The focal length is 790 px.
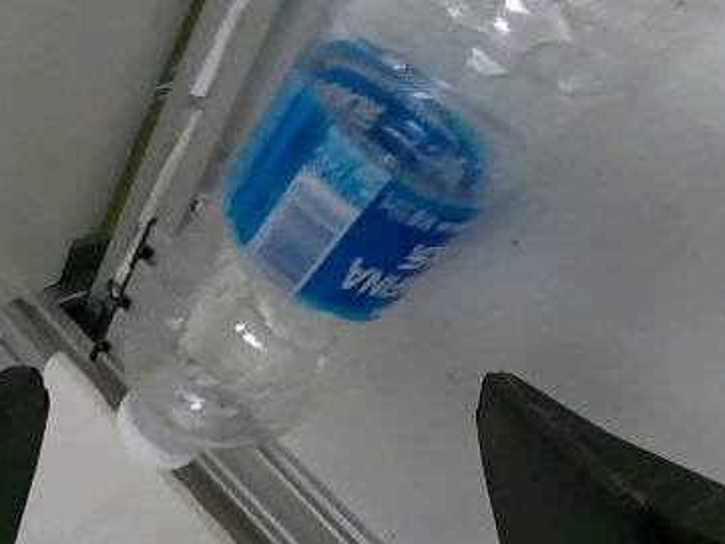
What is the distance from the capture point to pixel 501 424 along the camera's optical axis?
134 mm

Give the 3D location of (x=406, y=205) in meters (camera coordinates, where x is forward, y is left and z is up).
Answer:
(0.171, -0.009, 0.014)

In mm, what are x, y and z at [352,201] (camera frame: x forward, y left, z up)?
(170, 2, 15)

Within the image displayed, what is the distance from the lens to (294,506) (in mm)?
311

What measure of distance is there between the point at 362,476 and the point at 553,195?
0.117 meters

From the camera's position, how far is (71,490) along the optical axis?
13.98 inches

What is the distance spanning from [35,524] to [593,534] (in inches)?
14.22

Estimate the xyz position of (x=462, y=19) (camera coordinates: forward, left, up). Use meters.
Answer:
(0.209, -0.025, 0.065)

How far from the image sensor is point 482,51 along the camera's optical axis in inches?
8.20

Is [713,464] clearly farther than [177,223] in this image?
No

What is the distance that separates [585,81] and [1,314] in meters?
0.281

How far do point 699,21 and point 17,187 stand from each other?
0.245 m

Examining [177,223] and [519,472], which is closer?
[519,472]

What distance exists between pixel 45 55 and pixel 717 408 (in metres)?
0.234

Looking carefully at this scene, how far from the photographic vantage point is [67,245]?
363 millimetres

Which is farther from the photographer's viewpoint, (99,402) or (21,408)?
(99,402)

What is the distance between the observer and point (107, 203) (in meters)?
0.365

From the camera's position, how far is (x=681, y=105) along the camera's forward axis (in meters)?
0.189

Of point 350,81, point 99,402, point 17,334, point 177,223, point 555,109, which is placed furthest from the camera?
point 17,334

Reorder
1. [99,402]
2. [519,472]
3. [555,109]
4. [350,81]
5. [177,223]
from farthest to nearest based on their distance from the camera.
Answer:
[99,402] > [177,223] > [555,109] > [350,81] > [519,472]

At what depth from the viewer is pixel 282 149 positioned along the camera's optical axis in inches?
6.93

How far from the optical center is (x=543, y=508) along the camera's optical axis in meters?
0.112

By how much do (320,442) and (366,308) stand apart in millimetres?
98
